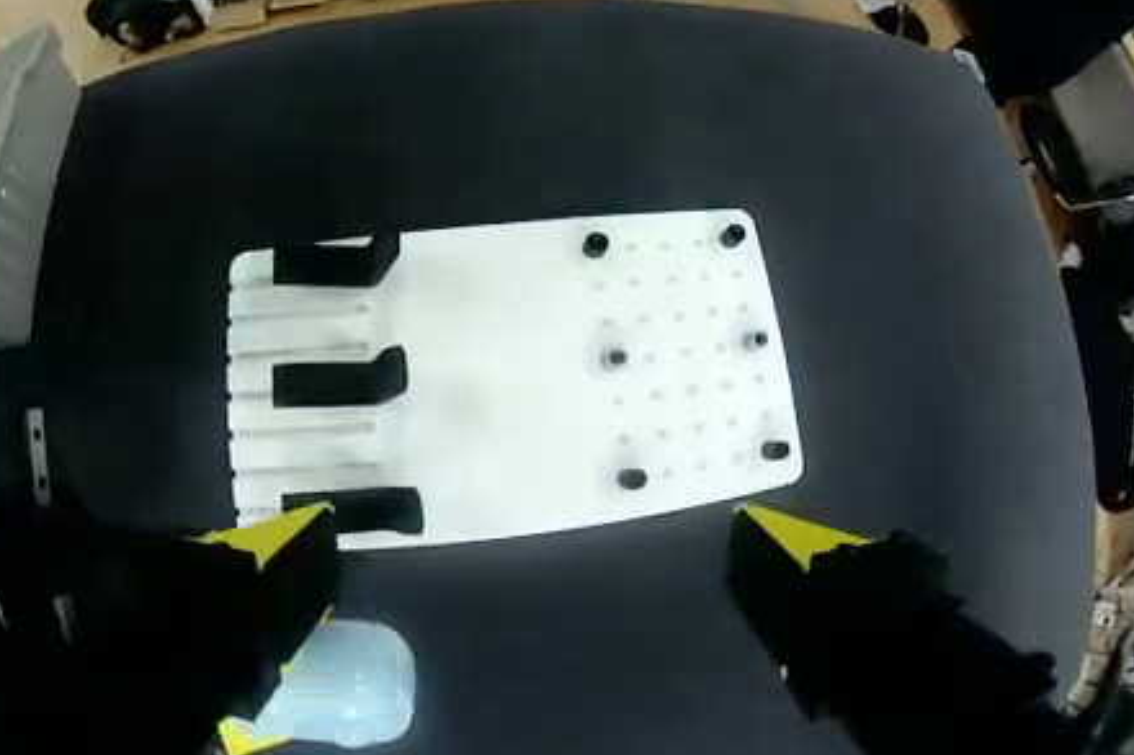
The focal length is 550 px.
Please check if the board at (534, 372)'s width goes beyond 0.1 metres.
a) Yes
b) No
a) Yes
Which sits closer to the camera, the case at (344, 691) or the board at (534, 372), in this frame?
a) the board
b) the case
b) the case
